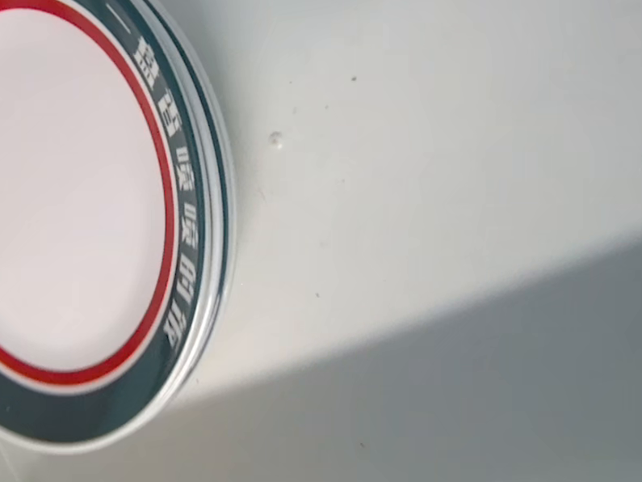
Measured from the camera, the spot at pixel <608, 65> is 17.5 centimeters away.
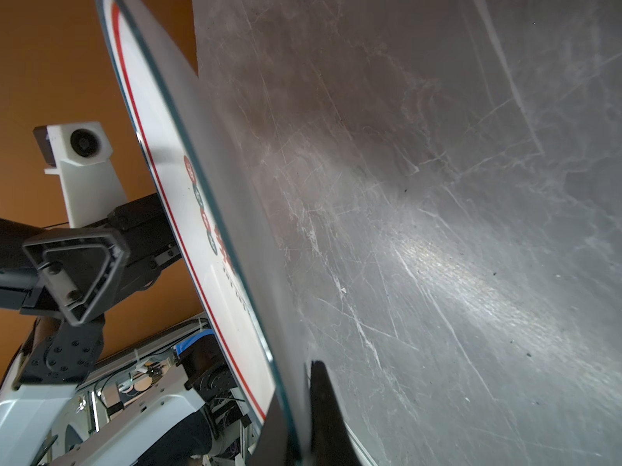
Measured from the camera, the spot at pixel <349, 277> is 28.4 centimeters away.
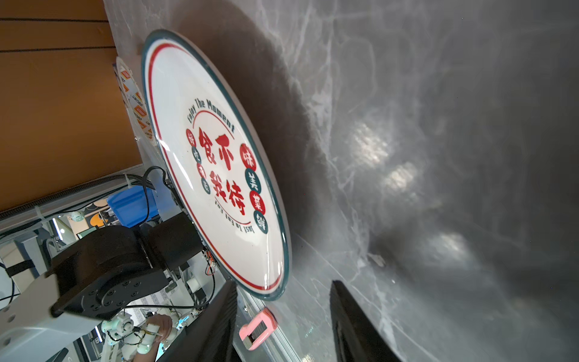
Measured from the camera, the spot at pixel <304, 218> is 12.3 centimeters away.
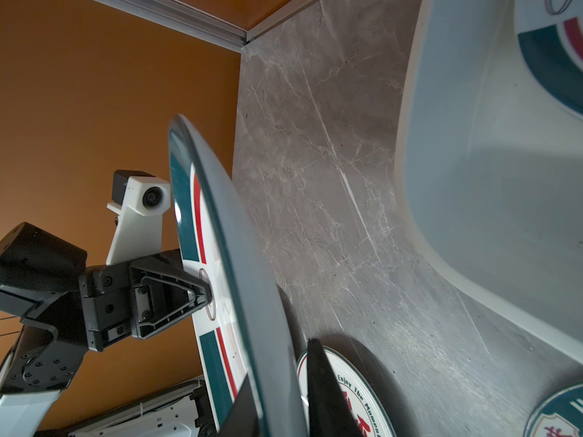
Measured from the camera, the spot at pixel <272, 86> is 48.8 centimeters away.
